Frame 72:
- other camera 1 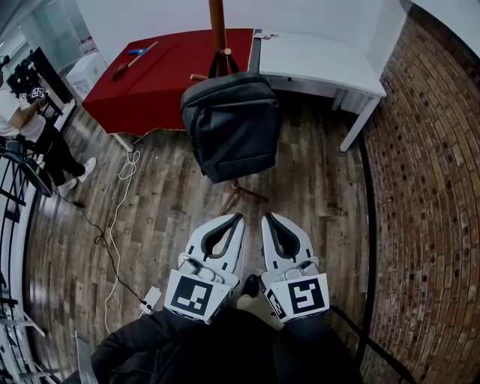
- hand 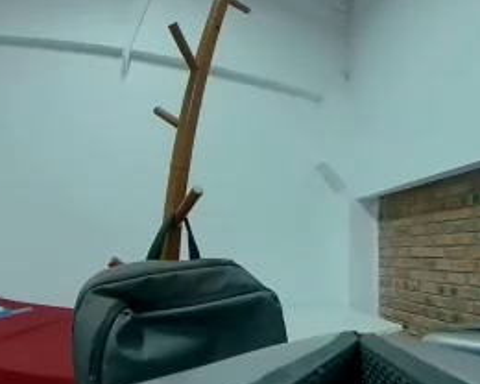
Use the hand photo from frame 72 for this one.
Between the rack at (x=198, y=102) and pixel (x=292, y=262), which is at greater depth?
Pixel (x=292, y=262).
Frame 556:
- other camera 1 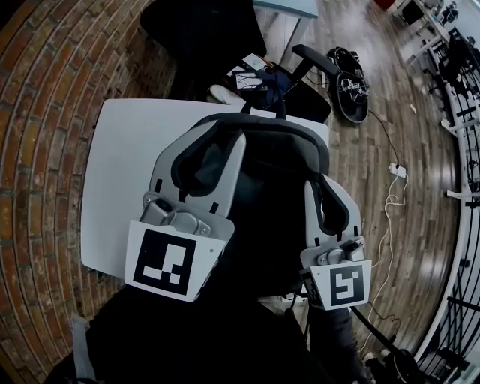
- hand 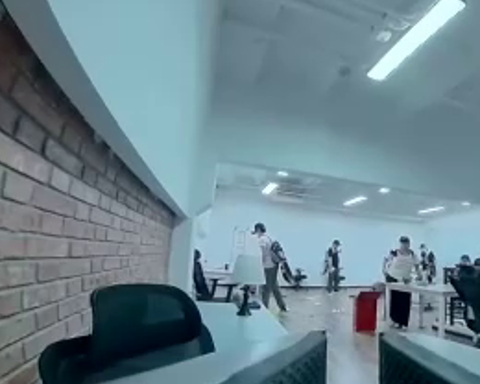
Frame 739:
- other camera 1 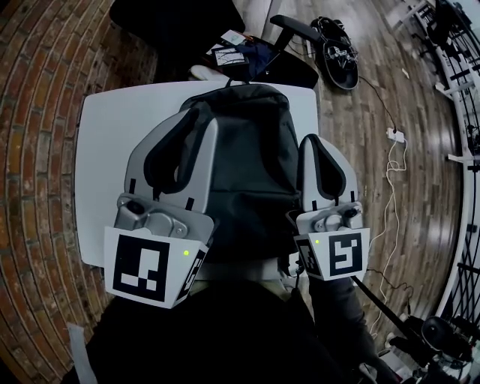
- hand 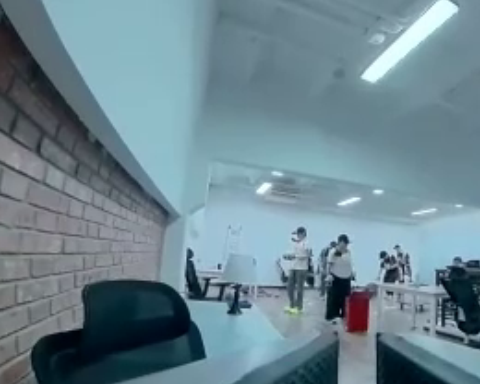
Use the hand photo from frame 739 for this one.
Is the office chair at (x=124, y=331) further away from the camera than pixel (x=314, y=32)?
No.
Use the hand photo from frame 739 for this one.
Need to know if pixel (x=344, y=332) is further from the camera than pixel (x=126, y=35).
Yes.
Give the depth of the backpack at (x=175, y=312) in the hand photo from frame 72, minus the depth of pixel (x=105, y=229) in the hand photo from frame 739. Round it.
-87 cm.
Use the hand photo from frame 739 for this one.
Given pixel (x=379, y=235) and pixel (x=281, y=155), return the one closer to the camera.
Pixel (x=281, y=155).
